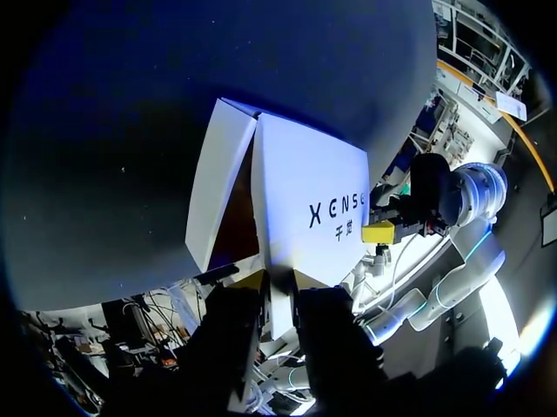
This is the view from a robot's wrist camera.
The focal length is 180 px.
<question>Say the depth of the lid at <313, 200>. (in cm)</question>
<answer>It's 11.8 cm away.</answer>
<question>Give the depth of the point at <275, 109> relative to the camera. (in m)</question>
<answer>Around 0.134 m.</answer>
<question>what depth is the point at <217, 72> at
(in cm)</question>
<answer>That's 8.5 cm.</answer>
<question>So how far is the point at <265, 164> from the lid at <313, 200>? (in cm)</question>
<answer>approx 4.5 cm</answer>
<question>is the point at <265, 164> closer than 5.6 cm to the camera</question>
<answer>No</answer>
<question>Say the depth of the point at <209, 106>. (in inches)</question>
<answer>About 3.9 in.</answer>
